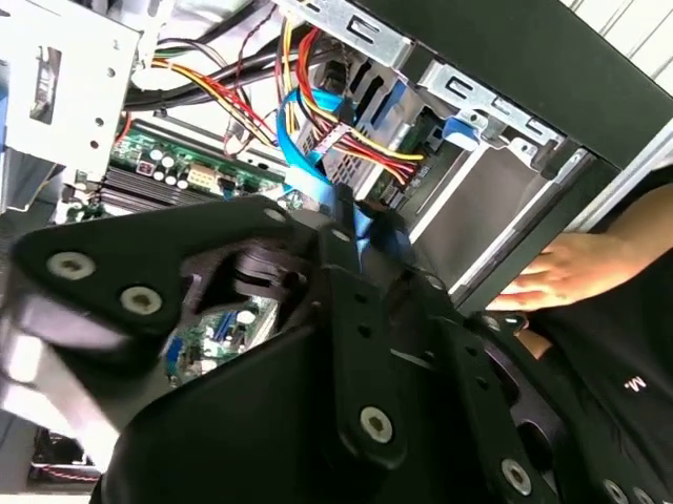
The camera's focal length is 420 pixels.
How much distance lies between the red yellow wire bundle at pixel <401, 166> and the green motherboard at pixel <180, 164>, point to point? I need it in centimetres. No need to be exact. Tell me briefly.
They're about 20 centimeters apart.
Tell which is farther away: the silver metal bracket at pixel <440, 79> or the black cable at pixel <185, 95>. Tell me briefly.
The black cable is the more distant one.
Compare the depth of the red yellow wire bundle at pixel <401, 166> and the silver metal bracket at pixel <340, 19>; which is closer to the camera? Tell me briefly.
The silver metal bracket is in front.
